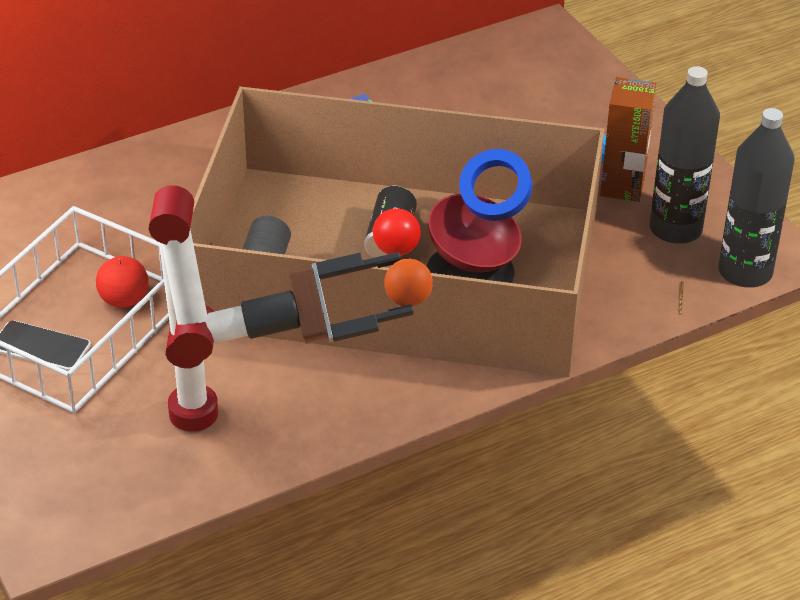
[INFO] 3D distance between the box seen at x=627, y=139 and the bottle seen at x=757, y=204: 1 foot
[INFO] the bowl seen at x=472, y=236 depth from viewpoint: 10 feet
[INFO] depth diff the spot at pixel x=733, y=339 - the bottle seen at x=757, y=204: 3 feet
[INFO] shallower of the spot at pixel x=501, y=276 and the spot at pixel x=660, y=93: The spot at pixel x=501, y=276
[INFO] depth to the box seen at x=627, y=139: 10 feet
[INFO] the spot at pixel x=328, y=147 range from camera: 11 feet
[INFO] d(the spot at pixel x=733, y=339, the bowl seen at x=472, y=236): 3 feet
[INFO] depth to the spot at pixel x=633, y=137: 10 feet
